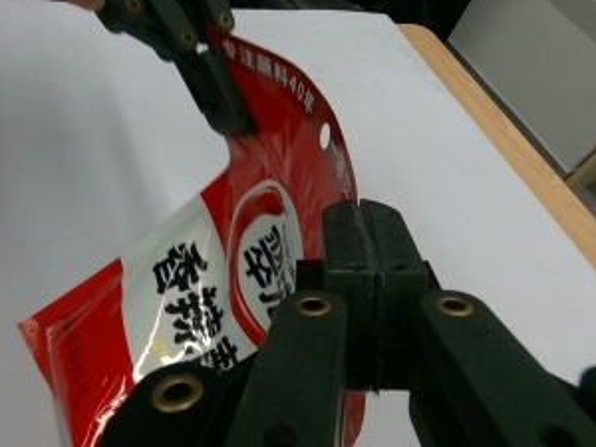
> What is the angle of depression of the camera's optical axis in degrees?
52°
